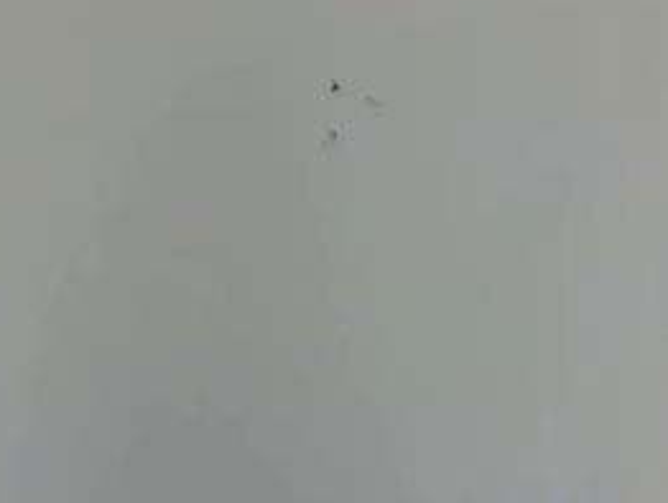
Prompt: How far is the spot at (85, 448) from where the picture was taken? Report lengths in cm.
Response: 50.7

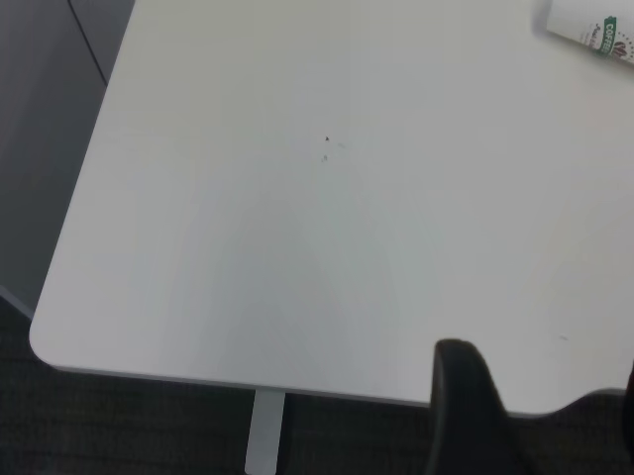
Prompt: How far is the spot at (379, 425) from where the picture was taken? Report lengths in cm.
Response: 118.9

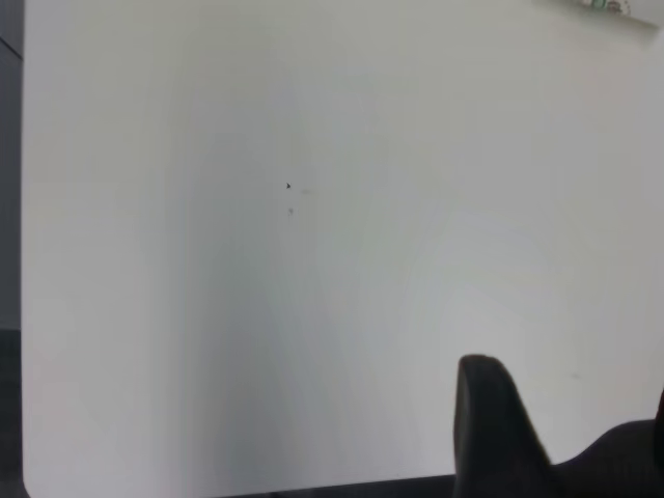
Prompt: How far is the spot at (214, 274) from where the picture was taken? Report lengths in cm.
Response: 50.8

